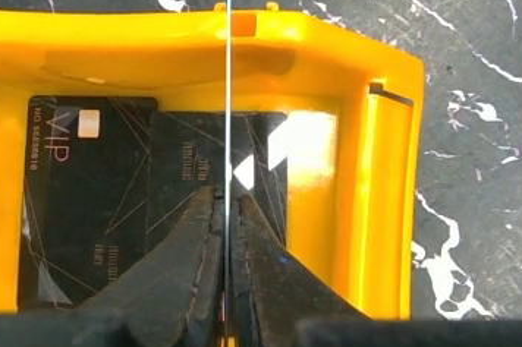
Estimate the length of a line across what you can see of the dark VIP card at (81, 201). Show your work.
Physical span ≈ 5.0 cm
Edge pixels: (24, 199), (146, 204)
Apparent span = √((146 − 24)² + (204 − 199)²) = 122 px
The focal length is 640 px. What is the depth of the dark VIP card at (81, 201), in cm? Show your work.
Depth = focal length × physical span / apparent span = 640 × 5.0 / 122 = 26.2 cm
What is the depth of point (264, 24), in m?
0.172
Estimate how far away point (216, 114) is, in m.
0.245
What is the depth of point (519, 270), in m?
0.232
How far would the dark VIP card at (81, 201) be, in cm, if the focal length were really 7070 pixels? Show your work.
Depth = focal length × physical span / apparent span = 7070 × 5.0 / 122 = 289.8 cm
